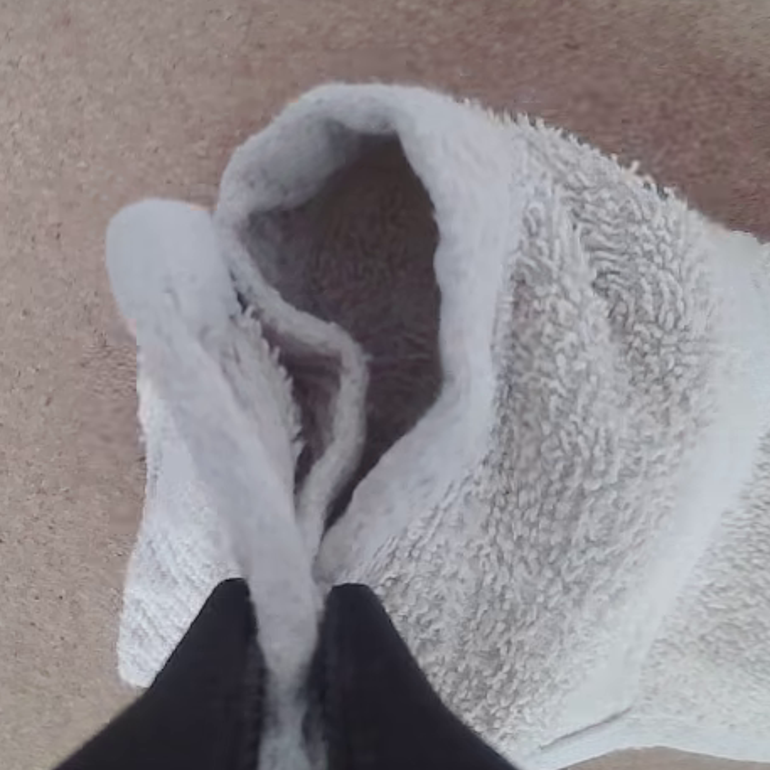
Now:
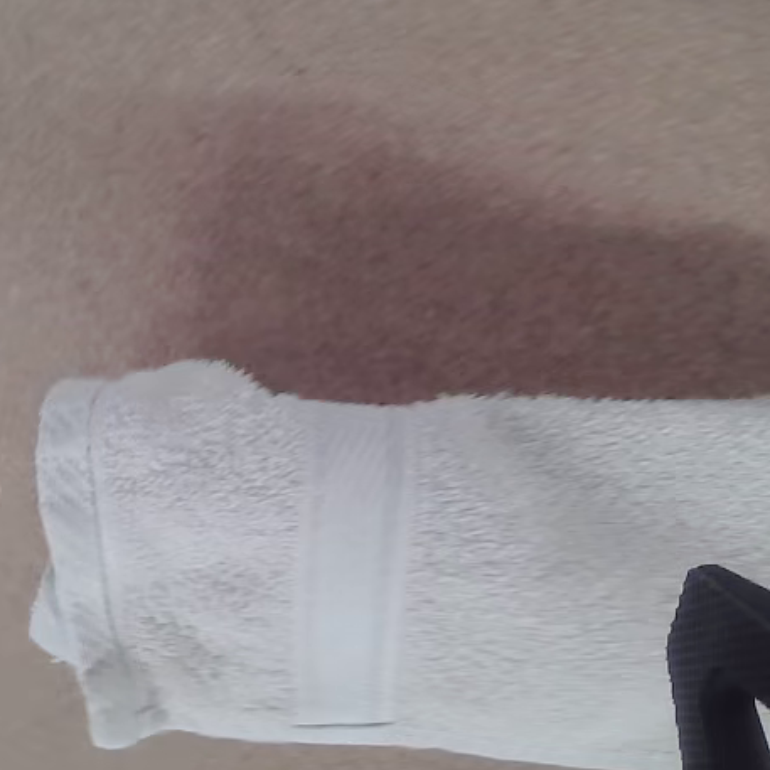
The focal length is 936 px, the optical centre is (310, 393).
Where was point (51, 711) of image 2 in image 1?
out of view
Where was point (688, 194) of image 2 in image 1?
out of view
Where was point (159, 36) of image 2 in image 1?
out of view
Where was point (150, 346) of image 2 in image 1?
[163, 109]
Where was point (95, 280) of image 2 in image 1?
[87, 11]
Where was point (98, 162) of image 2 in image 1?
out of view
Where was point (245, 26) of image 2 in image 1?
out of view
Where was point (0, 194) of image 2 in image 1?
out of view
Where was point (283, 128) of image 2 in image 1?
out of view
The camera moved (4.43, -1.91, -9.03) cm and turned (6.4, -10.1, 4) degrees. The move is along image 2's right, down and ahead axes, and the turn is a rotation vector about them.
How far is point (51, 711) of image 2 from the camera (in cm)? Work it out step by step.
Match in image 1: out of view, so can't triangulate
Estimated depth ≈ 29.0 cm
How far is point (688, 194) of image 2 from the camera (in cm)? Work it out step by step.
Match in image 1: out of view, so can't triangulate
Estimated depth ≈ 22.5 cm
